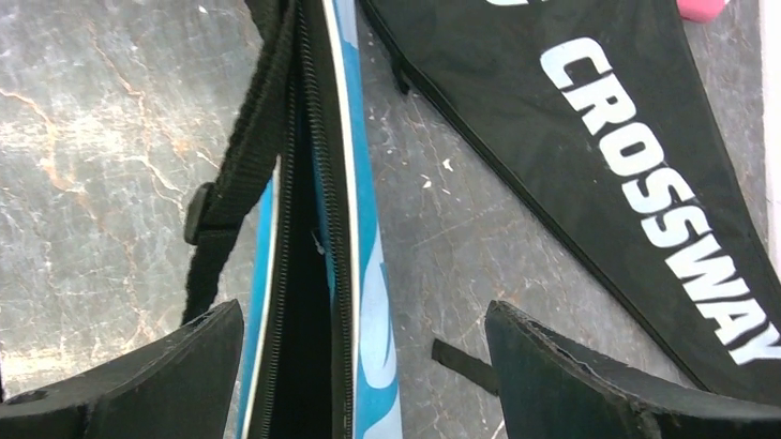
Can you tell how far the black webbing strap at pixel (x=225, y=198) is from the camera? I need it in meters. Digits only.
0.135
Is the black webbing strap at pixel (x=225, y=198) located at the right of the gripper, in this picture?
No.
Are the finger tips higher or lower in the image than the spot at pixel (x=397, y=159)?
Lower.
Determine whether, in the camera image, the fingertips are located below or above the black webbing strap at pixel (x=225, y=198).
Below.
